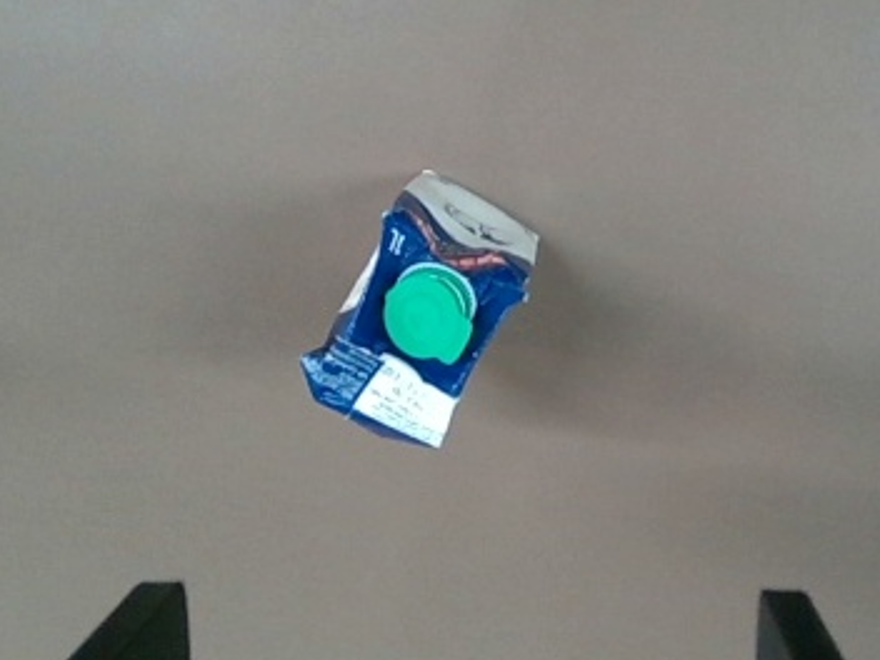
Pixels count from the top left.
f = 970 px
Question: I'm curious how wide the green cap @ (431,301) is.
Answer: 0.033 m

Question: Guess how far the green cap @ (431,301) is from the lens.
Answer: 0.351 m

